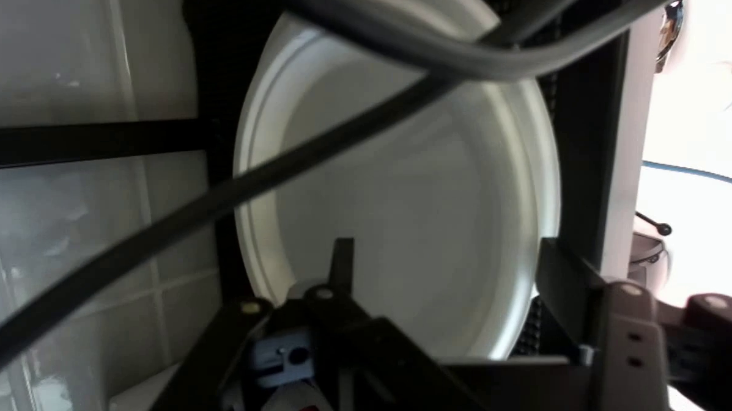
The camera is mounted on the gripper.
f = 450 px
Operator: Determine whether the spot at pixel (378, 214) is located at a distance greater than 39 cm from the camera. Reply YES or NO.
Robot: NO
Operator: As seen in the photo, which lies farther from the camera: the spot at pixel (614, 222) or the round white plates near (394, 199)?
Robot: the round white plates near (394, 199)
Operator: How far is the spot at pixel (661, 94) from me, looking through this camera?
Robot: 69.6 cm
